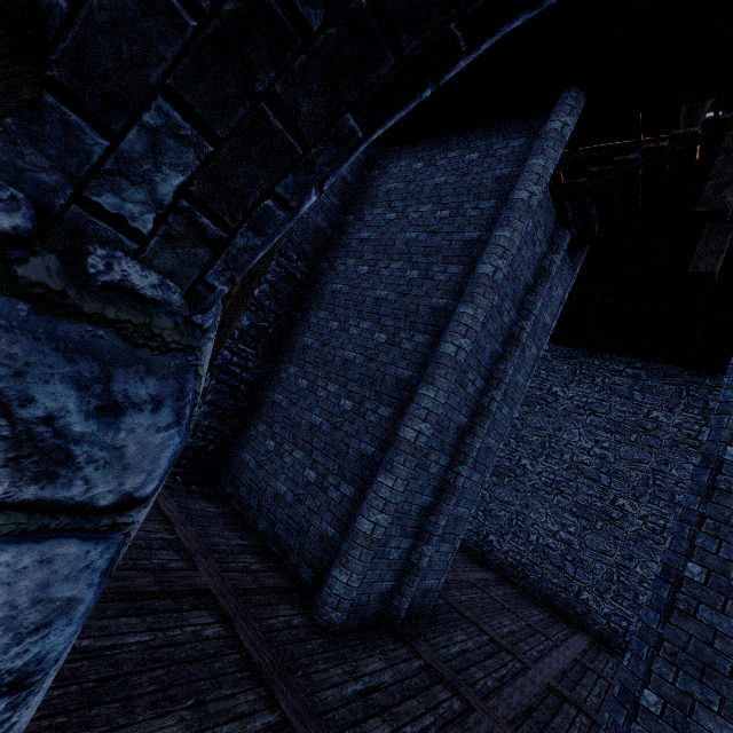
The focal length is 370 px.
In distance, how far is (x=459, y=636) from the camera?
7.11m

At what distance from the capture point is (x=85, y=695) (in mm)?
2824

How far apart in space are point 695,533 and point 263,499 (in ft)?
22.3

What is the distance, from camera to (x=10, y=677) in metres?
1.06

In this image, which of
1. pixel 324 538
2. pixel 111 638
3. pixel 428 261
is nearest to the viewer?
pixel 111 638

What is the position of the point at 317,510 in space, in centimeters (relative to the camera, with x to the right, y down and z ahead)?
(-87, 256, 653)

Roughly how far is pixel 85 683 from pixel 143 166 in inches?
157

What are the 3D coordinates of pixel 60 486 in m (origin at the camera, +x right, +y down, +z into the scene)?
(-0.86, 0.33, 1.02)

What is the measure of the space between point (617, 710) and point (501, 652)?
3.50 metres

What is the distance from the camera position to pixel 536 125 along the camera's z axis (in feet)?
23.8

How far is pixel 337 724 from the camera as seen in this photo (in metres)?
3.73

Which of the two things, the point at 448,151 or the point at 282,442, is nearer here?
the point at 282,442

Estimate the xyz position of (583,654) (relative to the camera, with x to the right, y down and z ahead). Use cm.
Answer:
(576, 765, 973)

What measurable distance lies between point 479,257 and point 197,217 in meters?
6.42

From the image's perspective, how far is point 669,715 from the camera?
157 inches

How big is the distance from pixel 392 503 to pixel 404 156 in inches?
336

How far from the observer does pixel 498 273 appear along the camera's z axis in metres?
6.06

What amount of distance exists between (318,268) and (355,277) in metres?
1.56

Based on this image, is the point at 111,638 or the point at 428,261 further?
the point at 428,261

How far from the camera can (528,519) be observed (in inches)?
572

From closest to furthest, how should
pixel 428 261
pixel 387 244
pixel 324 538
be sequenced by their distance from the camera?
pixel 324 538, pixel 428 261, pixel 387 244

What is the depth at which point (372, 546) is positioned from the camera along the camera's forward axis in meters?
5.42

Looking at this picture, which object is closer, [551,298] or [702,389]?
[551,298]
